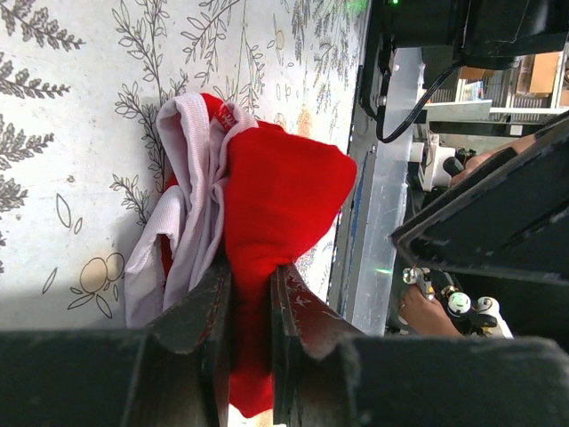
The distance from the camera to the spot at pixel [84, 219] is 101 millimetres.
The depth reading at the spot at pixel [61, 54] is 89 millimetres.
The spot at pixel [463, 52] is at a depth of 362 millimetres.
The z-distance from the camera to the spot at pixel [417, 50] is 719 millimetres.
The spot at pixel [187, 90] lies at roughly 134 millimetres from the camera.
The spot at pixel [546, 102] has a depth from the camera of 3108 millimetres.
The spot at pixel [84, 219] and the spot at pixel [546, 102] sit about 3771 millimetres from each other.
